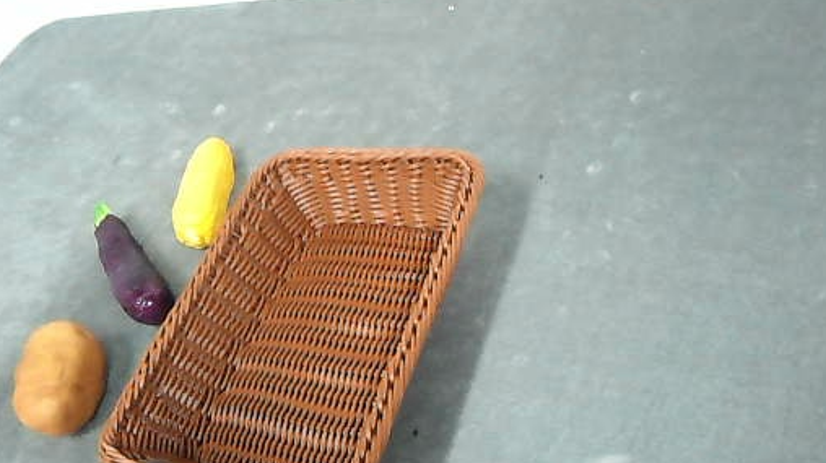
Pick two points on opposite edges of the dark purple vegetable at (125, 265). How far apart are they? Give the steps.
Physical size ~ 3.6 cm
Endpoints: (109, 277), (144, 253)
Size in pixels = sqrt((144 - 109)**2 + (277 - 253)**2) = 42 px
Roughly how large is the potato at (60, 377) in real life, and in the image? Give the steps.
Physical size ~ 9.3 cm
Endpoints: (42, 432), (79, 323)
Size in pixels = sqrt((79 - 42)**2 + (432 - 323)**2) = 115 px
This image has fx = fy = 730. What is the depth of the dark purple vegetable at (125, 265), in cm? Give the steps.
Distance from the camera = focal length * physical size / size in pixels = 730 * 3.6 / 42 = 62.6 cm
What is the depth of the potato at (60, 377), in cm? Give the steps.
Distance from the camera = focal length * physical size / size in pixels = 730 * 9.3 / 115 = 59.0 cm
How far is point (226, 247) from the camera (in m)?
0.550
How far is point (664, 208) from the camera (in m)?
0.523
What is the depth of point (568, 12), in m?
0.691
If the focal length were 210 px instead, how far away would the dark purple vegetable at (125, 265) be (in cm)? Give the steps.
Distance from the camera = focal length * physical size / size in pixels = 210 * 3.6 / 42 = 18.0 cm
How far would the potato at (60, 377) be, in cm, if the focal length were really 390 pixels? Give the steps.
Distance from the camera = focal length * physical size / size in pixels = 390 * 9.3 / 115 = 31.5 cm
